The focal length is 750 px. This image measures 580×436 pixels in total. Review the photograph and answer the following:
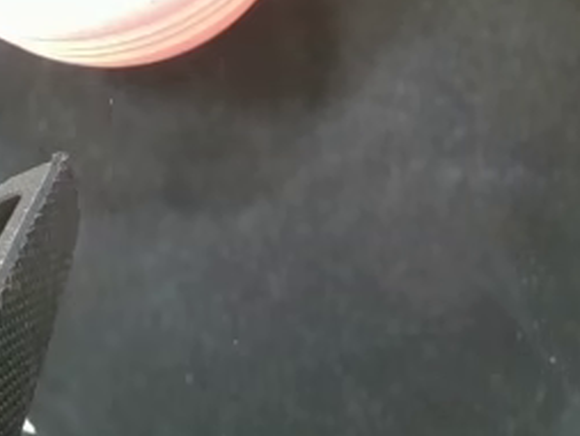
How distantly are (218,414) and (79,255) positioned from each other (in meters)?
0.081

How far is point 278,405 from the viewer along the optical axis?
24.5 cm

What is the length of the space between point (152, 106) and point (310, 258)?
0.298ft

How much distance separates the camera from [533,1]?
27.7 cm

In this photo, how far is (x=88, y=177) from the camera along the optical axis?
0.948ft

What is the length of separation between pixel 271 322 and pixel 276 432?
0.120ft

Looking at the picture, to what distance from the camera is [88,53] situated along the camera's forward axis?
24.5 cm

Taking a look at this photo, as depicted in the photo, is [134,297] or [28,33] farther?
[134,297]

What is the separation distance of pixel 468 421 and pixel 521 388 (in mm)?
19

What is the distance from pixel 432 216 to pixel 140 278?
106 mm

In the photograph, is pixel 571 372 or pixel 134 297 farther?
pixel 134 297

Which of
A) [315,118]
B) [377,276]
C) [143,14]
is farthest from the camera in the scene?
[315,118]

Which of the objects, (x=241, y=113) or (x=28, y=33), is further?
(x=241, y=113)

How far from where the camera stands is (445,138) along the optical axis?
0.870 feet

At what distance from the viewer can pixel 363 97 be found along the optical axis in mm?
278

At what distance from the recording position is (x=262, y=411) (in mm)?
245

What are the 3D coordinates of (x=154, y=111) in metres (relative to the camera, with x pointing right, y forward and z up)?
(-0.053, 0.293, 0.042)

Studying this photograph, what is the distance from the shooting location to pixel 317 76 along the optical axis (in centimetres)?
28.4

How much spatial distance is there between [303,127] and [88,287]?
9.9 cm

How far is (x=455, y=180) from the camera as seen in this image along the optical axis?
10.22 inches

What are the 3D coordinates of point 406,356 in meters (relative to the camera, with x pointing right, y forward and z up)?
(0.038, 0.242, -0.045)

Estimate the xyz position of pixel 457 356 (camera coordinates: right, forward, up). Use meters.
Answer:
(0.054, 0.239, -0.045)

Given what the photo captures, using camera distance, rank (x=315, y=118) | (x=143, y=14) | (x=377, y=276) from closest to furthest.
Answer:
(x=143, y=14)
(x=377, y=276)
(x=315, y=118)
